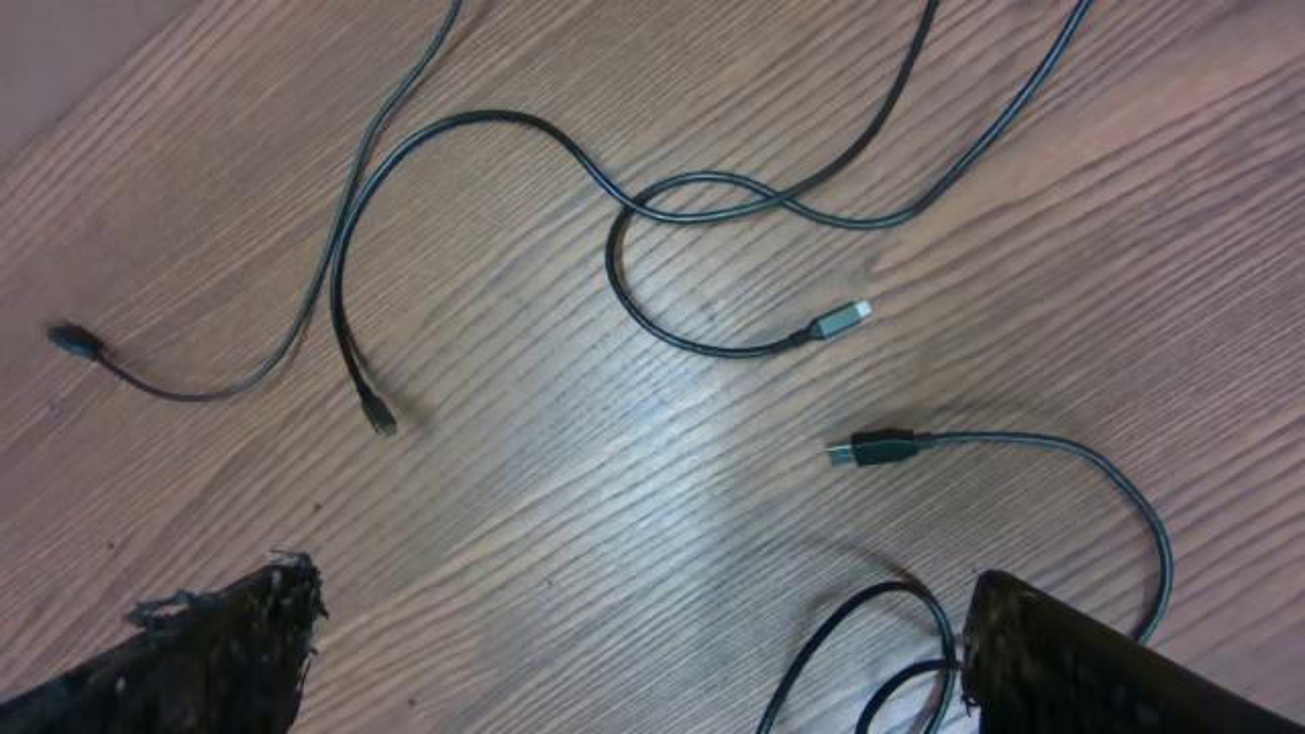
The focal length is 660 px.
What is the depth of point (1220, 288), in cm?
30.1
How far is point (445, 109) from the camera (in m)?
0.374
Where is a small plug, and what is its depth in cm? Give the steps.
Position in the image: (74, 339)
Edge pixels: (48, 327), (101, 353)
Apparent span = sqrt((101 - 48)**2 + (353 - 327)**2) = 59 px
Actual span ~ 3.7 cm
Distance = focal length * actual span / apparent span = 660 * 3.7 / 59 = 41.4 cm
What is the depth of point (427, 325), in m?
0.369
